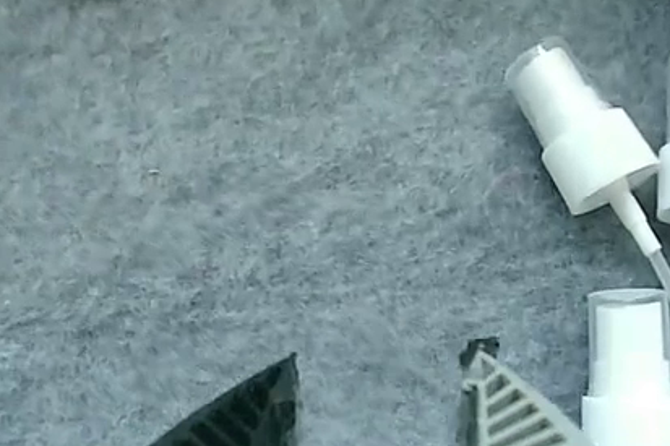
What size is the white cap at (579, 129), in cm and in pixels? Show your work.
Real span ≈ 4.2 cm
Edges: (530, 49), (617, 191)
Span in pixels = √((617 − 530)² + (191 − 49)²) = 167 px
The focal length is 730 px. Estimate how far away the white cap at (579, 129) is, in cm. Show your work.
Distance = focal length × real span ÷ span in pixels = 730 × 4.2 ÷ 167 = 18.4 cm
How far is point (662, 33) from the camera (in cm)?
19.4
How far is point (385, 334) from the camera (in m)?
0.193
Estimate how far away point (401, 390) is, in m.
0.190
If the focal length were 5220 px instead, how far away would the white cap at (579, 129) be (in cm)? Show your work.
Distance = focal length × real span ÷ span in pixels = 5220 × 4.2 ÷ 167 = 131.3 cm
